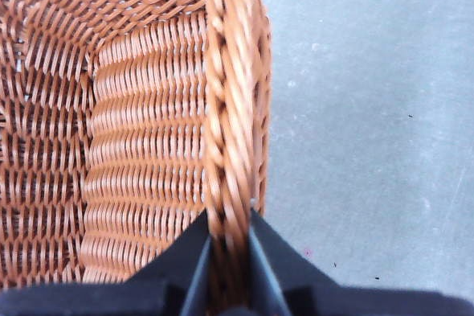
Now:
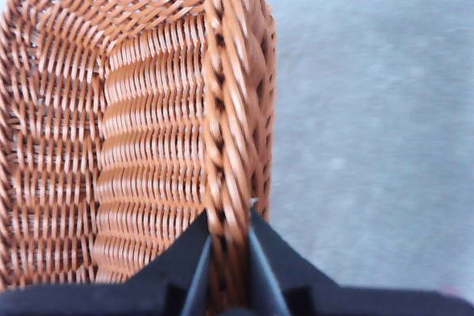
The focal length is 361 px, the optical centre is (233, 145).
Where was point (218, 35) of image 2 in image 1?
moved
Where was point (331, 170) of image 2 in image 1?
hidden
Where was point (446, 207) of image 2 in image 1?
[304, 207]
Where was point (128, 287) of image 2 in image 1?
on the gripper
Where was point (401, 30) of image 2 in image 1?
[285, 108]
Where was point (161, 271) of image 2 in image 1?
on the gripper
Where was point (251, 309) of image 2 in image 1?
on the gripper
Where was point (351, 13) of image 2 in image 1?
hidden
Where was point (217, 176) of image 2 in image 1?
moved
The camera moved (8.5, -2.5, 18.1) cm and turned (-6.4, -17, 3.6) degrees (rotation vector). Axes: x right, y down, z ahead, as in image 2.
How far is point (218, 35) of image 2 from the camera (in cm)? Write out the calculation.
In image 1: it moved, so can't triangulate
Depth ≈ 11.9 cm
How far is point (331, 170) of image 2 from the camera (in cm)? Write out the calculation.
In image 1: hidden, so can't triangulate
Depth ≈ 31.6 cm
